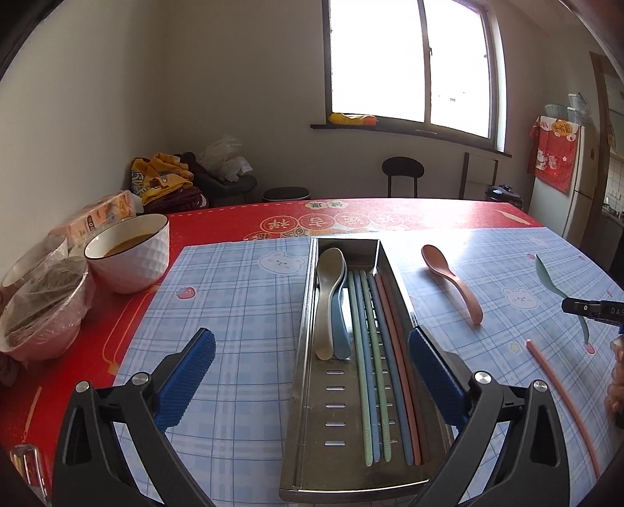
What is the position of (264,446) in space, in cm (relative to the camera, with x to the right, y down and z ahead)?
(-3.2, 13.0, 12.7)

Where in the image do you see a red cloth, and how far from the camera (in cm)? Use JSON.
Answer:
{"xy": [390, 213], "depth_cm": 50.4}

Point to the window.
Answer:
(406, 62)

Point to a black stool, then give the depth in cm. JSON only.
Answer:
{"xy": [403, 174], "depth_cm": 120.0}

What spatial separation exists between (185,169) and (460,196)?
165.0cm

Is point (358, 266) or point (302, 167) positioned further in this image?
point (302, 167)

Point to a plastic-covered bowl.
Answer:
[43, 308]

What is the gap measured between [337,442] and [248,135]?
1265 millimetres

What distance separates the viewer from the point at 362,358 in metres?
0.190

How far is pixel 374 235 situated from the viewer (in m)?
0.409

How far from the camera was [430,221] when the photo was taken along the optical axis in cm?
46.9

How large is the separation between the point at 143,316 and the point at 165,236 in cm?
11.4

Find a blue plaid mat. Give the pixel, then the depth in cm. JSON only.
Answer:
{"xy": [242, 312], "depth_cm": 24.9}

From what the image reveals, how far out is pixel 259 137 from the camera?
1.101 metres

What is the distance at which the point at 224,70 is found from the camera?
0.887 m

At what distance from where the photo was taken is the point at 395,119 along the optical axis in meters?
1.230

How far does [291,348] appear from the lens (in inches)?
8.23

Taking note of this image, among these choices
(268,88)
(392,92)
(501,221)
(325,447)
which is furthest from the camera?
(392,92)

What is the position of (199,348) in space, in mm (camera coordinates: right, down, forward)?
(-47, 38, 89)

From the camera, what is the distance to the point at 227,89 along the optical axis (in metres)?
0.947

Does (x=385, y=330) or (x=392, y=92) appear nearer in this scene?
(x=385, y=330)

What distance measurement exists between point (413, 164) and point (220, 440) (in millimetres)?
1378
